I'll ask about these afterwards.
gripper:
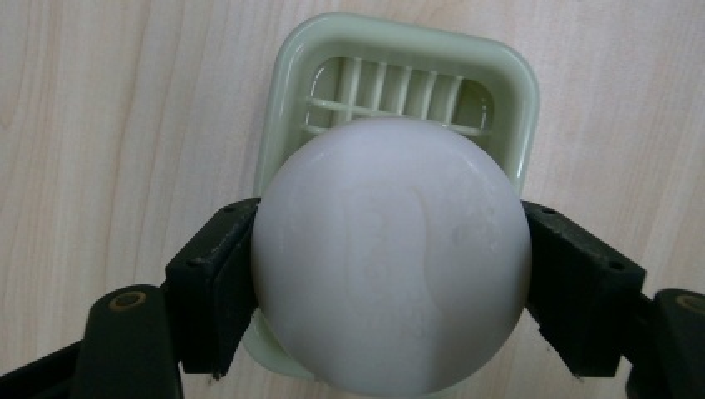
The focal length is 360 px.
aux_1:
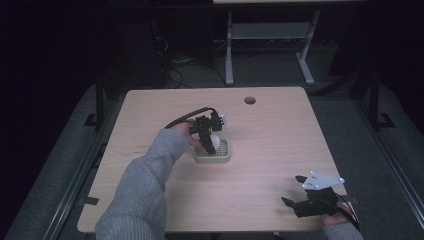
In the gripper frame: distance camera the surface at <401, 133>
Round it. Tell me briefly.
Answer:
Roughly 3 inches from the viewpoint.
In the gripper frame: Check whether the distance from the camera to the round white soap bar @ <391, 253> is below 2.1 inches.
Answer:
No.
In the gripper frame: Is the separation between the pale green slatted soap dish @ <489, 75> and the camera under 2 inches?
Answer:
No.
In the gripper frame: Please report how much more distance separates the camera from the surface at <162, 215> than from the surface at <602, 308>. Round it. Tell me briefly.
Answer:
3 inches, approximately.
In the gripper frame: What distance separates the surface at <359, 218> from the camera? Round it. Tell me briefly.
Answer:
Approximately 3 inches.
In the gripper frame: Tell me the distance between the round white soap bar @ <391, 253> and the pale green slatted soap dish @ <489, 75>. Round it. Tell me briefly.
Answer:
Roughly 3 inches in a straight line.
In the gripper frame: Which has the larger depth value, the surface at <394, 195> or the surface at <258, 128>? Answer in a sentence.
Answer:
The surface at <258, 128> sits farther back.
